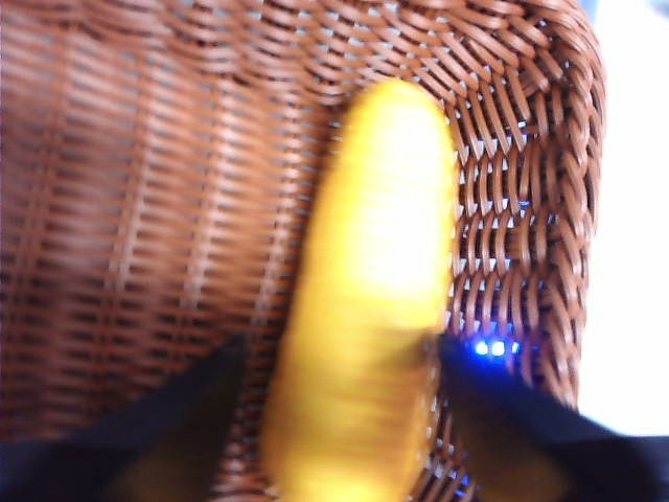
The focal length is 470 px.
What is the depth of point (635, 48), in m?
0.27
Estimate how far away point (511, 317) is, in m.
0.16
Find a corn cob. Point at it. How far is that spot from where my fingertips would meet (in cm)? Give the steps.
Where the fingertips would meet: at (342, 347), depth ≈ 13.3 cm
Corn cob: at (371, 315), depth ≈ 13.9 cm
Forward = object depth − fingertip depth = 13.9 − 13.3 = 0.6 cm
Right of the fingertips ≈ 0.9 cm
Down from the fingertips ≈ -0.8 cm
Total distance = √(forward² + right² + down²) = √(0.6² + 0.9² + (-0.8)²) = 1.3 cm
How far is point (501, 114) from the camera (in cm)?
17.5
